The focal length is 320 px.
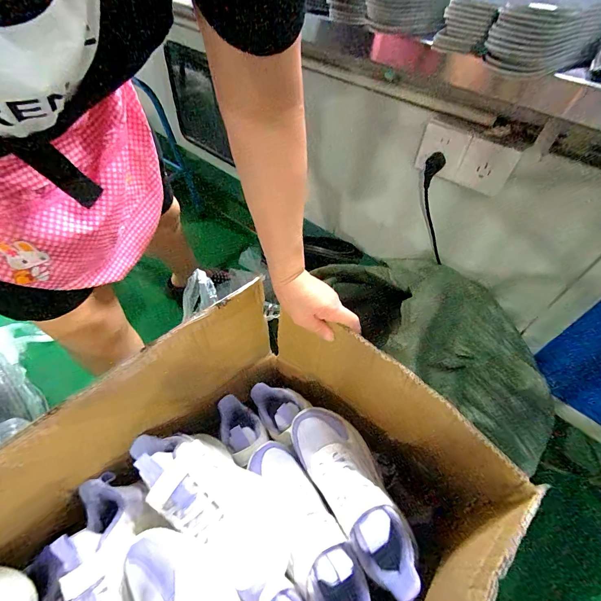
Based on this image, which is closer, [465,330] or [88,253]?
[88,253]

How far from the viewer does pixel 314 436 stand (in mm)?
441

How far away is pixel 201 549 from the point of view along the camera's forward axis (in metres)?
0.333

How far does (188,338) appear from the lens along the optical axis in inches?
17.95

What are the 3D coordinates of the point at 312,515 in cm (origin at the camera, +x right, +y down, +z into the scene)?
(1.4, 25.7, 38.4)

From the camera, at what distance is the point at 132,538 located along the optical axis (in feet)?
1.189

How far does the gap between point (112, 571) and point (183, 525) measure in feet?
0.255

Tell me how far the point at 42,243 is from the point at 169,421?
10.81 inches

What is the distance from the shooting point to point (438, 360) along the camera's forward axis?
0.697 metres

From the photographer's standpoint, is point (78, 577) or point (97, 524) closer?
point (78, 577)

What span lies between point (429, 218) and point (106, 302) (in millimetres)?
658

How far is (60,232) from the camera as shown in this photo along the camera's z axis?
380mm

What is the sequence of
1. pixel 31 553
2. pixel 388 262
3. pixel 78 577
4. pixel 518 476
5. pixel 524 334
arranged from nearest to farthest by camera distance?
pixel 518 476 < pixel 78 577 < pixel 31 553 < pixel 524 334 < pixel 388 262

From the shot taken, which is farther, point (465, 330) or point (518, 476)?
point (465, 330)

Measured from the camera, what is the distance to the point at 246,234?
95.4 centimetres

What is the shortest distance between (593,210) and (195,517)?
715mm

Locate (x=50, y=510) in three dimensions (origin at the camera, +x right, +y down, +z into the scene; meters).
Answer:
(-0.294, 0.247, 0.380)

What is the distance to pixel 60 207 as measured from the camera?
38.0cm

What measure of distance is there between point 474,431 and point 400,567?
177 millimetres

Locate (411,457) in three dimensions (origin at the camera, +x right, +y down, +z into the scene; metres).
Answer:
(0.155, 0.219, 0.451)

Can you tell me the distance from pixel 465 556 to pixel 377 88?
81.4cm

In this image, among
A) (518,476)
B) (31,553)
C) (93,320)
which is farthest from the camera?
(93,320)

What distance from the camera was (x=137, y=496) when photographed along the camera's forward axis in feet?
1.356
